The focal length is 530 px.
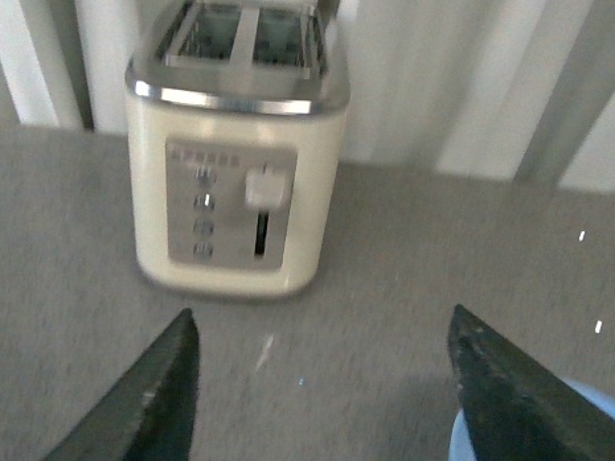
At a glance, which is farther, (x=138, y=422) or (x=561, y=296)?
(x=561, y=296)

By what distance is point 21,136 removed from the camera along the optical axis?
670mm

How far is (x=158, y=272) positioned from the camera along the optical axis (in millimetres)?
431

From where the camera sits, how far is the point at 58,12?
22.80 inches

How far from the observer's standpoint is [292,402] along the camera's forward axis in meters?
0.38

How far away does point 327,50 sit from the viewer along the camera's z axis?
43.8 cm

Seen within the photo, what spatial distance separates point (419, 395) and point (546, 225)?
1.082ft

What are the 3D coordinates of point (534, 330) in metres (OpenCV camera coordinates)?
(0.199, 0.088, 0.481)

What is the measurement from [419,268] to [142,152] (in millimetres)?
297

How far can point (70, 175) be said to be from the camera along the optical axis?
60.4cm

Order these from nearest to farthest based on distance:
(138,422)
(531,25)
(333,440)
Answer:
(138,422) → (333,440) → (531,25)

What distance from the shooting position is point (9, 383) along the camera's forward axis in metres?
0.36

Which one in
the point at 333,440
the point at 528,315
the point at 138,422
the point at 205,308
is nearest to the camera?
the point at 138,422

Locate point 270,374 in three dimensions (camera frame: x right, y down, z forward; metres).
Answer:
(-0.028, 0.109, 0.401)

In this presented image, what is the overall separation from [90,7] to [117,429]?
58.5cm

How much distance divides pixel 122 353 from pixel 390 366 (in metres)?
0.21

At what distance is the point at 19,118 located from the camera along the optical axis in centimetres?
64.6

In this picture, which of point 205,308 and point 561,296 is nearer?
point 205,308

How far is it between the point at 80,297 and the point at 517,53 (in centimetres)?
49.3

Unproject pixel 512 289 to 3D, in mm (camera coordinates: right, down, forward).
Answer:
(196, 57, 525)

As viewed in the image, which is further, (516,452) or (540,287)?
(540,287)

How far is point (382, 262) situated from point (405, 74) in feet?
0.71

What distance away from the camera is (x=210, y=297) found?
46.0cm
